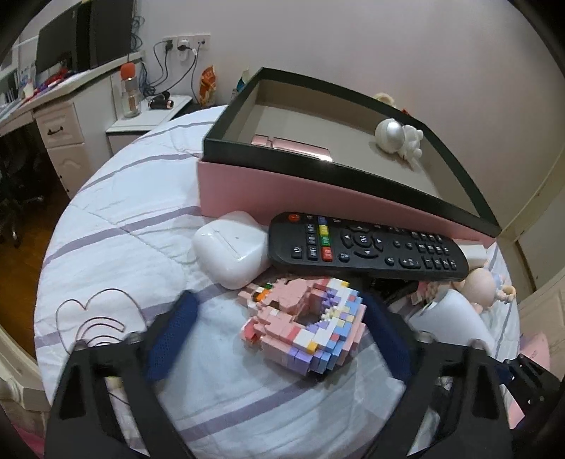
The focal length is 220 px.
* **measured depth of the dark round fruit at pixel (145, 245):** no dark round fruit visible
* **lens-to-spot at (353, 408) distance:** 3.3 inches
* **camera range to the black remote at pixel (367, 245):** 4.6 inches
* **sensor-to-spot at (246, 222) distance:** 5.0 inches
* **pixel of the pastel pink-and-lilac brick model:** (307, 328)
